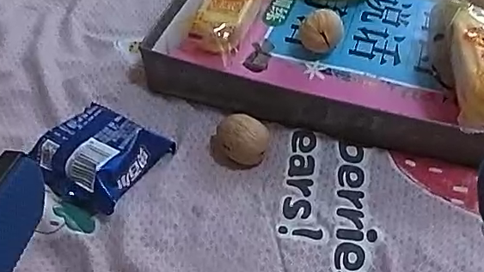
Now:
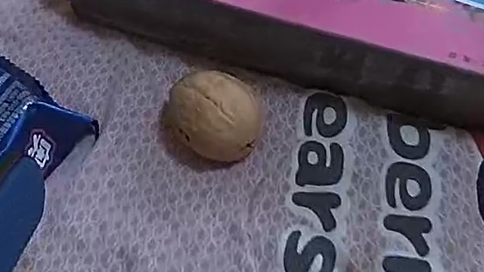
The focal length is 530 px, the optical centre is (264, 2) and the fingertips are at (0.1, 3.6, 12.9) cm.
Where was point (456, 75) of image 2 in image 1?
[374, 114]
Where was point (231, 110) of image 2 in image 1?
[255, 133]
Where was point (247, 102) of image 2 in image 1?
[263, 130]
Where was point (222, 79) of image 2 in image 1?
[249, 118]
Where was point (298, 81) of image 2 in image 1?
[288, 124]
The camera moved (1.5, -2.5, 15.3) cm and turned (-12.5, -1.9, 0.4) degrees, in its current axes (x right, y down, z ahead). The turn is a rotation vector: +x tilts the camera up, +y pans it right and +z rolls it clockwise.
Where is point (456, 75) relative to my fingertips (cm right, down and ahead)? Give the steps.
Match in image 1: (374, 114)
Lens distortion: noticeable, but triangulation still works here
Without the rotation = (374, 114) rotated by (12.5, 1.9, -0.4) degrees = (390, -4)
Shift in y = -4 - 75 = -79 px
Pixels from centre = -4 - 2 = -6 px
Depth = (focal length * move down - pixels from centre * move ahead) / shift = (530 * (-2.5) - (-6) * 15.3) / (-79) = (-1325 - (-91.8)) / (-79) = -1233.2 / (-79) = 15.6 cm
Right of the camera ~ 6.0 cm
Down from the camera ~ 2.3 cm
Offset = (right, down, depth) - fingertips = (6.0, 2.3, 15.6) - (0.1, 3.6, 12.9) = (5.9, -1.3, 2.7) cm
Would the fingertips close on that exact spot? no
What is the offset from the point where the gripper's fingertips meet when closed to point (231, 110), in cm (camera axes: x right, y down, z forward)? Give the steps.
Match in image 1: (255, 133)
Lens distortion: small
Without the rotation = (255, 133) rotated by (12.5, 1.9, -0.4) degrees = (273, 15)
Shift in y = 15 - 110 = -95 px
Pixels from centre = 15 - 2 = 13 px
Depth = (focal length * move down - pixels from centre * move ahead) / shift = (530 * (-2.5) - 13 * 15.3) / (-95) = (-1325 - 198.9) / (-95) = -1523.9 / (-95) = 16.0 cm
Right of the camera = (x - centre x) * depth / focal length = (231 - 264) * 16.0 / 530 = -1.0 cm
Down from the camera = (y - centre y) * depth / focal length = (110 - 2) * 16.0 / 530 = 3.3 cm
Offset = (right, down, depth) - fingertips = (-1.0, 3.3, 16.0) - (0.1, 3.6, 12.9) = (-1.1, -0.3, 3.1) cm
Would the fingertips close on that exact spot? no
